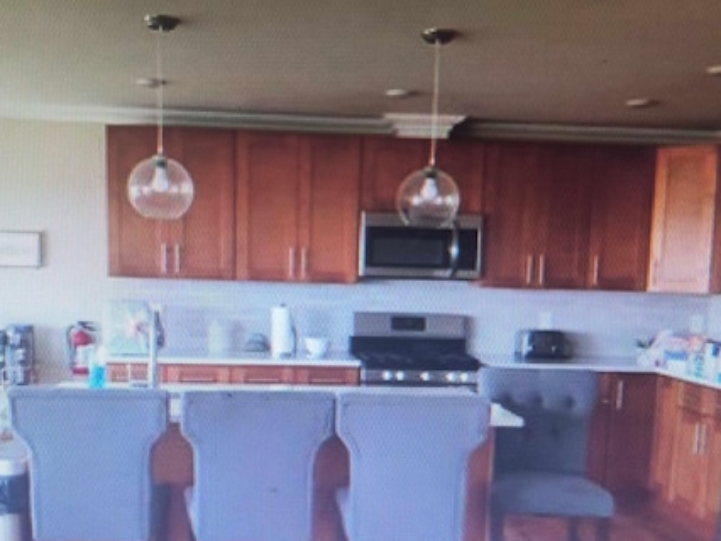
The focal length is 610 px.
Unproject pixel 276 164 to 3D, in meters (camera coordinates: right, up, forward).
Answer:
(-0.54, 0.67, 3.80)

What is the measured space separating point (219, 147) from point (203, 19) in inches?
67.0

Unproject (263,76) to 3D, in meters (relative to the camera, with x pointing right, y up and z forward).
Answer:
(-0.48, 0.94, 2.89)

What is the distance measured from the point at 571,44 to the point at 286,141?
6.32 ft

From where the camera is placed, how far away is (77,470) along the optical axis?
6.60ft

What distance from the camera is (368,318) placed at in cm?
417

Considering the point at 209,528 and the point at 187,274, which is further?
the point at 187,274

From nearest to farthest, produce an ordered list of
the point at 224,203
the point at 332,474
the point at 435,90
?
the point at 332,474 → the point at 435,90 → the point at 224,203

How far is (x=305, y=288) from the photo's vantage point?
13.6 feet

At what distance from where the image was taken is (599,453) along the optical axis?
3.92 m

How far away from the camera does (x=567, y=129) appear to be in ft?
13.6

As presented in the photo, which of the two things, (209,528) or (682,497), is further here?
(682,497)

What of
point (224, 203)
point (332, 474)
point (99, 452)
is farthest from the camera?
point (224, 203)

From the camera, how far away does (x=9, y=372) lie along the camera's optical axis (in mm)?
3619

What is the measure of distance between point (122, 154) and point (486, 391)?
8.39ft

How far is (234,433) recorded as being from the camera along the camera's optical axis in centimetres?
202

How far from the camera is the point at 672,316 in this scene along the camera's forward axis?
14.5 ft

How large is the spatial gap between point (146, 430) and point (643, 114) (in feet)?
10.6

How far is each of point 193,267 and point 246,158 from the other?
77 centimetres

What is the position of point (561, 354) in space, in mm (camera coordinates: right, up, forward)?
(1343, -562, 4226)

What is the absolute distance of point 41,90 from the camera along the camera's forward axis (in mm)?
3253

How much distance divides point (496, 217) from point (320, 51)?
1959 mm

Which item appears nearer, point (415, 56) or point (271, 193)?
point (415, 56)
